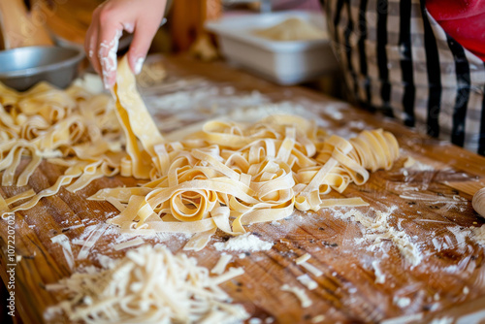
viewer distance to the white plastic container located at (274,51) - 123 centimetres.
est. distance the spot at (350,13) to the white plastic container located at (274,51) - 19 centimetres.
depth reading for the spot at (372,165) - 93 centimetres.
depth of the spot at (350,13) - 108 centimetres.
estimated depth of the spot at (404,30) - 99 centimetres.
